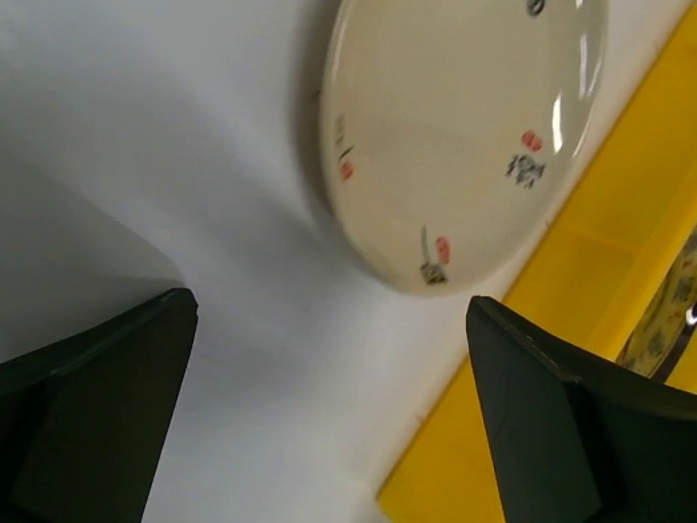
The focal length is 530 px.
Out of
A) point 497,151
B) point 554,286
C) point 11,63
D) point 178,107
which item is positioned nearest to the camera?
point 11,63

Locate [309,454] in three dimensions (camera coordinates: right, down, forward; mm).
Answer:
(-16, 79, 217)

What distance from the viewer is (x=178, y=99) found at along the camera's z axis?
0.425ft

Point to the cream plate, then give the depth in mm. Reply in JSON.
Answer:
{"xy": [468, 94], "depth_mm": 197}

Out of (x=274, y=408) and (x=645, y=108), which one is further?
(x=645, y=108)

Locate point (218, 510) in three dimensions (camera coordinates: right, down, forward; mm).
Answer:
(-48, 91, 193)

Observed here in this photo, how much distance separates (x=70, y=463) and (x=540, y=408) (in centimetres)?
8.1

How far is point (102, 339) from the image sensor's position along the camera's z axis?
104 mm

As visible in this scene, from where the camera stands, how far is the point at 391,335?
224 mm

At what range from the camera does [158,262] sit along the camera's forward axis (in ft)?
0.467

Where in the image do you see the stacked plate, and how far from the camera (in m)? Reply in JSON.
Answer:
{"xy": [684, 294], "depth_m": 0.367}

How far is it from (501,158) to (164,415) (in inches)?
6.57

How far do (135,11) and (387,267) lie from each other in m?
0.113

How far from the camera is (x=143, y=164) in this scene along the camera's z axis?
13.0 centimetres

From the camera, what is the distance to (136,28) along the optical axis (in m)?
0.117

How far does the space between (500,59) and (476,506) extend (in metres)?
0.187

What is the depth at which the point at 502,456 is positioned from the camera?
0.376 ft

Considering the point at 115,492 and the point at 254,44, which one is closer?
the point at 115,492

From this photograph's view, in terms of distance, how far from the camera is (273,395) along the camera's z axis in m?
0.190
